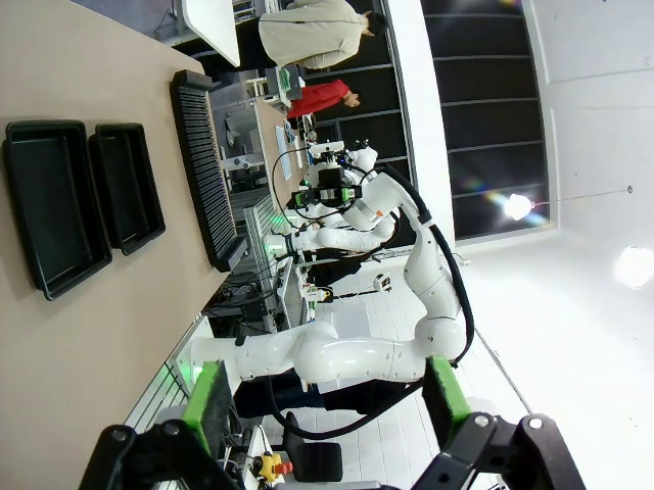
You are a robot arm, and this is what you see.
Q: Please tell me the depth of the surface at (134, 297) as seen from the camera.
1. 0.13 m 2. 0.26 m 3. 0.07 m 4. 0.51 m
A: 4
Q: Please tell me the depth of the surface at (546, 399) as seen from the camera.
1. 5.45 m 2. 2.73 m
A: 2
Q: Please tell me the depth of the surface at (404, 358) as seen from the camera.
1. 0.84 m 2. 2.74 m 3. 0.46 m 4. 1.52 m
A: 1
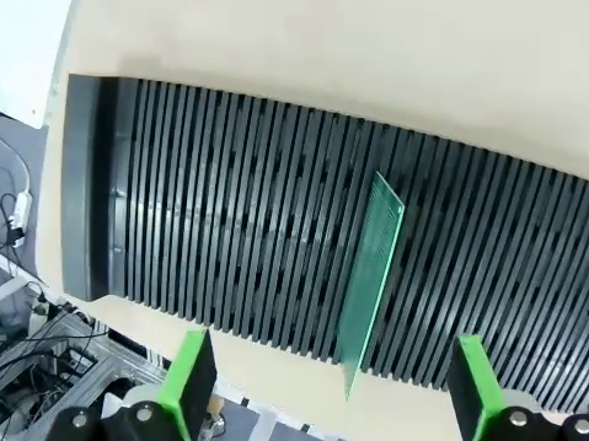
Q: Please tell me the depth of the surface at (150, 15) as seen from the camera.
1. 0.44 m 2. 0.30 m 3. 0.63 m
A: 2
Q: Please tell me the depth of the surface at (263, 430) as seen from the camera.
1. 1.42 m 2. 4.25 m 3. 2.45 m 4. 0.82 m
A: 1
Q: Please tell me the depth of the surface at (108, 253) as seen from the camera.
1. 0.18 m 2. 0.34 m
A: 2
